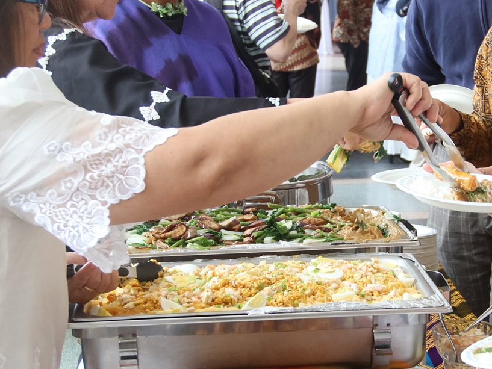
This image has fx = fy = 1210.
the woman wearing eyeglasses at pixel (x=167, y=4) vs the stainless steel chafing dish at pixel (x=285, y=246) nearer	the stainless steel chafing dish
depth of the white lace sleeve at pixel (x=58, y=168)	1.61 m
distance from camera to the spot at pixel (x=205, y=61)	2.80 m
